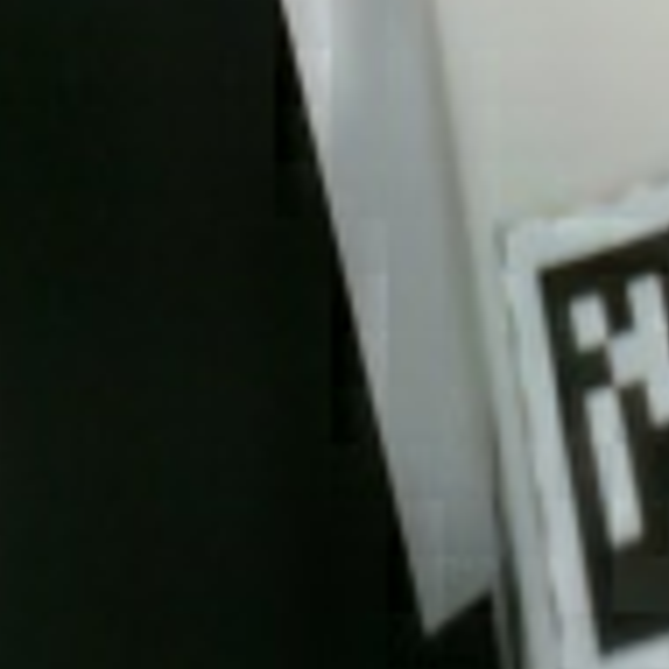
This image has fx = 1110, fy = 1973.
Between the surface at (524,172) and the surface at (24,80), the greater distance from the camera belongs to the surface at (24,80).
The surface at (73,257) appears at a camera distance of 13.7 centimetres.
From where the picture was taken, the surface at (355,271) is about 13.1 centimetres away.
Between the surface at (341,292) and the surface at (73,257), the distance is 3.2 centimetres.
